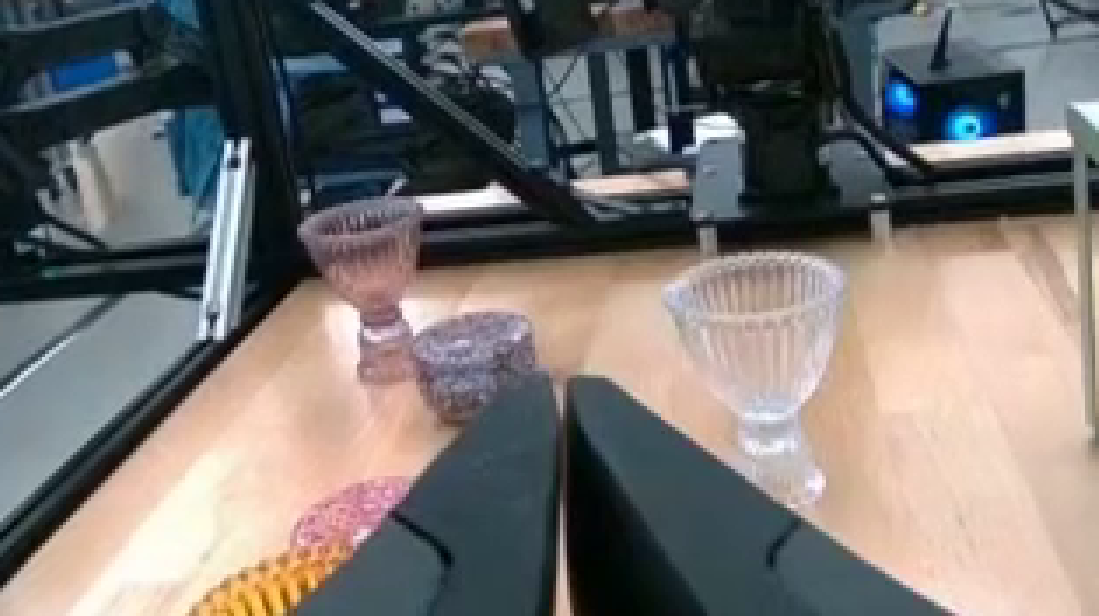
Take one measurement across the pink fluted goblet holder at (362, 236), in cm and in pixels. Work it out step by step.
Actual size ≈ 10.2 cm
Edges: (360, 201), (360, 379)
Apparent size = 379 - 201 = 178 px
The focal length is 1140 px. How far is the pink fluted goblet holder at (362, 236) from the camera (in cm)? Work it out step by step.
Depth = focal length * actual size / apparent size = 1140 * 10.2 / 178 = 65.3 cm
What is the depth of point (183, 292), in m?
0.85
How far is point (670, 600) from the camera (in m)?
0.07
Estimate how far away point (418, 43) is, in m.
2.13
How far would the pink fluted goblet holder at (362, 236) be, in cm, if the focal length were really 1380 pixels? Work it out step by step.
Depth = focal length * actual size / apparent size = 1380 * 10.2 / 178 = 79.1 cm
